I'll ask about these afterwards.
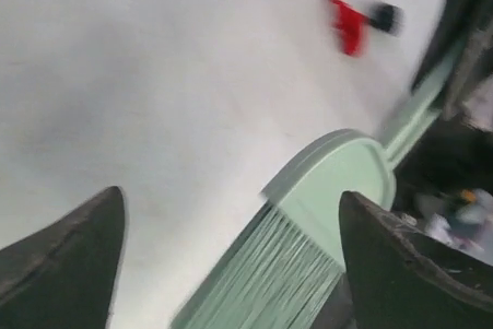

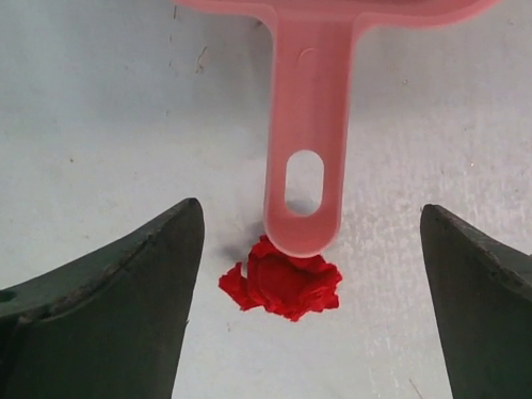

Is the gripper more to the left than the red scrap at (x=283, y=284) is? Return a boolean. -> false
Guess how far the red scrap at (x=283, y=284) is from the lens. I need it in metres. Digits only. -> 0.195
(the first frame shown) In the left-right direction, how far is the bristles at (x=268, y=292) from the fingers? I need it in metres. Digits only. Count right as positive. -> 0.015
